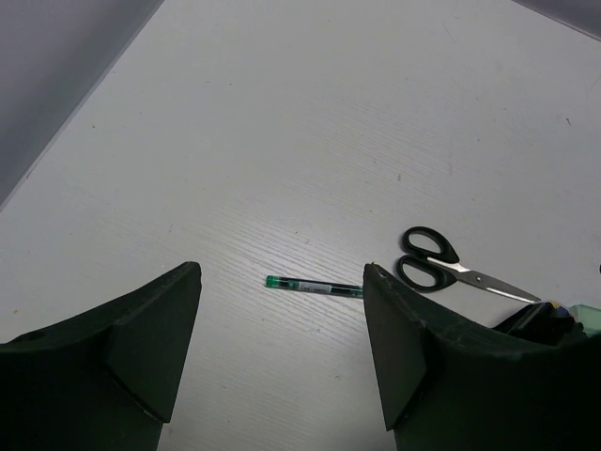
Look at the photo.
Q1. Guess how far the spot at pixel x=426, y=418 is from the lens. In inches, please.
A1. Somewhere near 3.0 in.

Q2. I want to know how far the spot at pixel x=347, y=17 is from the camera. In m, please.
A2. I'd estimate 0.457 m.

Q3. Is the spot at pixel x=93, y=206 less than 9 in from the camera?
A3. No.

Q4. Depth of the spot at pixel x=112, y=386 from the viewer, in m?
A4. I'd say 0.080 m.

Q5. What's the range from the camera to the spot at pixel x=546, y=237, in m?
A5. It's roughly 0.401 m from the lens.

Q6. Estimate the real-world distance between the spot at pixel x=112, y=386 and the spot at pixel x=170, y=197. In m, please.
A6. 0.283 m or so.

